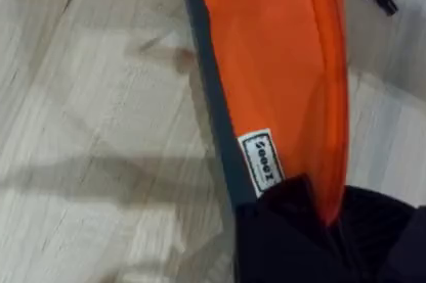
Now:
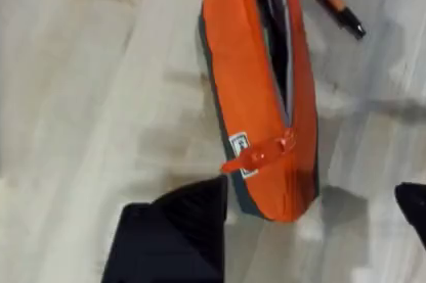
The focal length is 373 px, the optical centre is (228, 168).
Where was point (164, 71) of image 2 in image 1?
[128, 41]
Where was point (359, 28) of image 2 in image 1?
[390, 3]
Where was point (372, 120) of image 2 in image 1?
[405, 122]
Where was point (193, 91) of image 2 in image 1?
[171, 73]
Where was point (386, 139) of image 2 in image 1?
[422, 148]
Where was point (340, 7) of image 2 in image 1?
out of view
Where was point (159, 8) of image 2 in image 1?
out of view
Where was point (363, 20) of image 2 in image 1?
out of view
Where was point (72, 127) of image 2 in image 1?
out of view
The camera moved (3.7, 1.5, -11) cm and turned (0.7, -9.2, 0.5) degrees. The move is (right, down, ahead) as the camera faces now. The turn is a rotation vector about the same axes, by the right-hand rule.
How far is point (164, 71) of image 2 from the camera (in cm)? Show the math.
Same point in image 1: (128, 41)
Lens distortion: small
Corrected for the turn = (128, 41) rotated by (-0.7, 9.2, -0.5) degrees = (189, 50)
Parallax in x = 189 − 164 = 25 px
Pixels from centre = 189 − 228 = -39 px
Depth = (focal length × move right − pixels from centre × move ahead) / parallax = (373 × 3.7 − (-39) × (-11)) / 25 = (1380.1 − 429) / 25 = 951.1 / 25 = 38.0 cm
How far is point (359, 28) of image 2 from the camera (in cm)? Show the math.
Same point in image 1: (390, 3)
Lens distortion: small
Corrected for the turn = (390, 3) rotated by (-0.7, 9.2, -0.5) degrees = (464, -8)
Parallax in x = 464 − 359 = 105 px
Pixels from centre = 464 − 228 = 236 px
Depth = (focal length × move right − pixels from centre × move ahead) / parallax = (373 × 3.7 − 236 × (-11)) / 105 = (1380.1 − (-2596)) / 105 = 3976.1 / 105 = 37.9 cm
